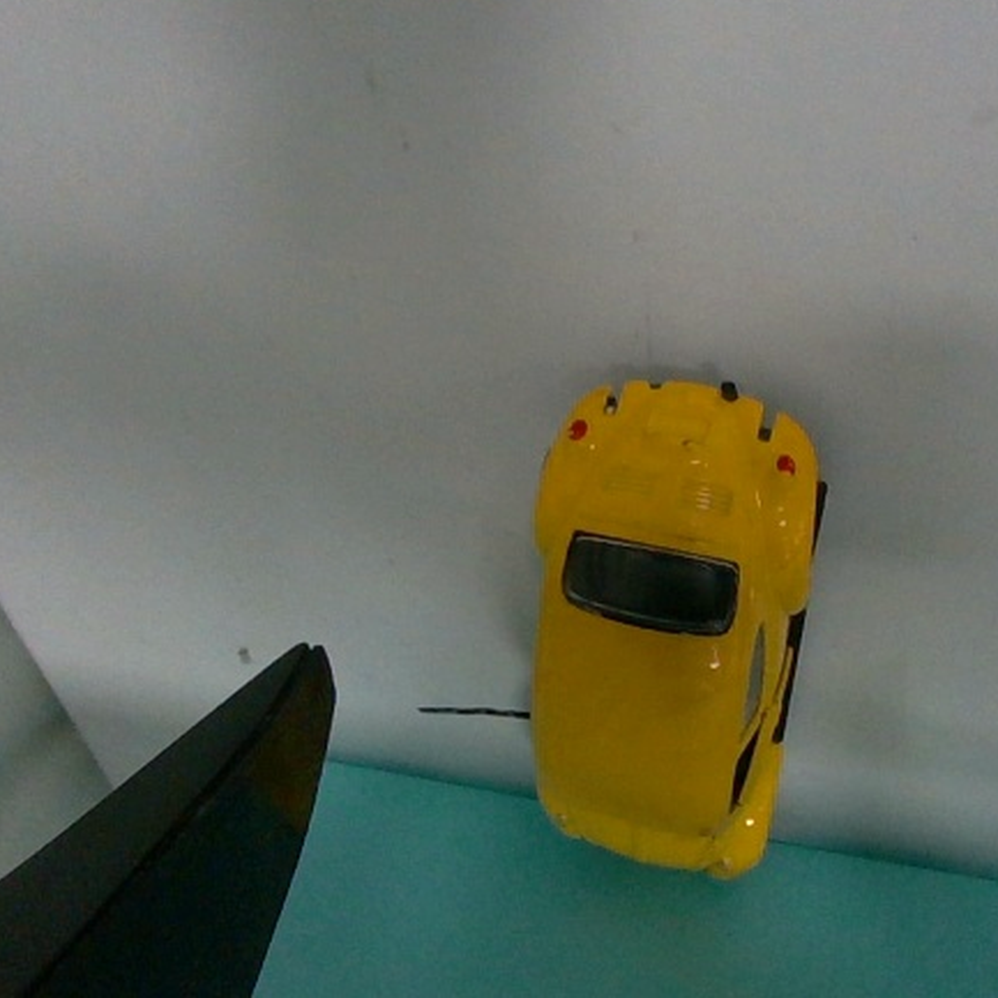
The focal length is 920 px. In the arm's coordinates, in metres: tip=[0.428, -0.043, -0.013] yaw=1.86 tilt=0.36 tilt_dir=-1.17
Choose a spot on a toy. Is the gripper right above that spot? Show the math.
Toy: at (678, 501)
Where the gripper would land: (760, 470)
Offset right in the picture ≈ -0.011 m
Offset up in the picture ≈ -0.004 m
Picture right, in the arm's axes = (cos(yaw), sin(yaw)) = (cos(1.86), sin(1.86)) = (-0.285, 0.958)
Picture up, in the arm's axes = (-sin(yaw), cos(yaw)) = (-0.958, -0.285)
Move = offset right × picture right + offset up × picture up = -0.011 × (-0.285, 0.958) + (-0.004) × (-0.958, -0.285) = (0.007, -0.009) m
New position = tip + move = (0.428, -0.043) + (0.007, -0.009) = (0.435, -0.052) m
Length of the move = √(0.007² + (-0.009)²) = 0.011 m
Lined up (within 0.02 m)? 0.011 < 0.02, so yes
